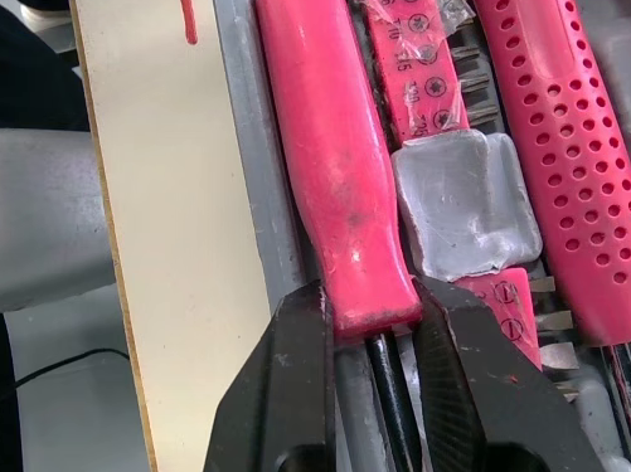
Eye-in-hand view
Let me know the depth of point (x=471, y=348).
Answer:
7.0 cm
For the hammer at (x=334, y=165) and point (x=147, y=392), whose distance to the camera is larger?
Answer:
point (x=147, y=392)
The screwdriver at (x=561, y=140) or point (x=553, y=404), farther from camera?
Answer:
the screwdriver at (x=561, y=140)
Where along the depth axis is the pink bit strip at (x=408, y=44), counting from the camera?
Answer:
10.5 cm
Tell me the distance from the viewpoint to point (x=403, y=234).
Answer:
10.3 cm
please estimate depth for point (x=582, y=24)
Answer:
10.7 cm
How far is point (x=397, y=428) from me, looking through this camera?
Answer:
8.8 cm
